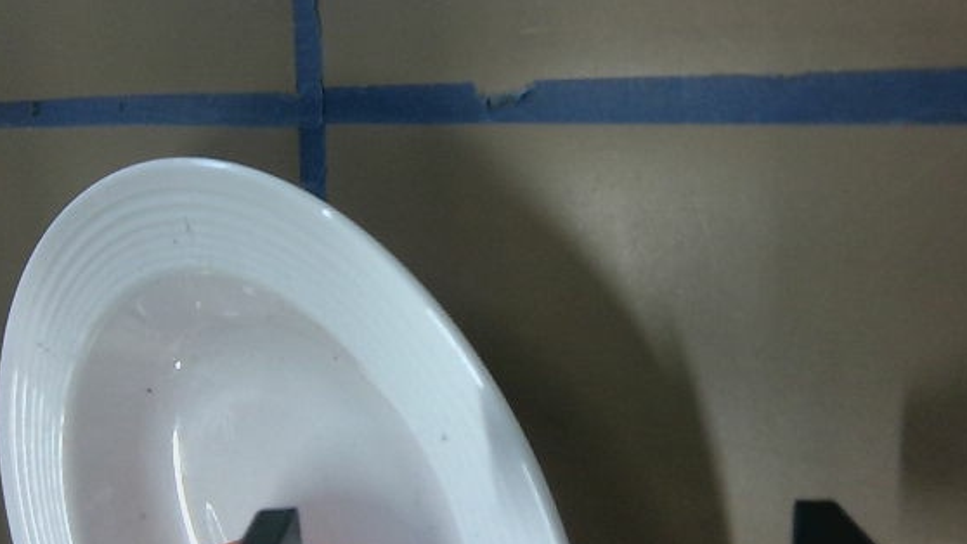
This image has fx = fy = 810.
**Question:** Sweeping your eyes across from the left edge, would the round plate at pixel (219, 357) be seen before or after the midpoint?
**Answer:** before

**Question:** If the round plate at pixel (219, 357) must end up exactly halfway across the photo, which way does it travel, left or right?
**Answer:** right

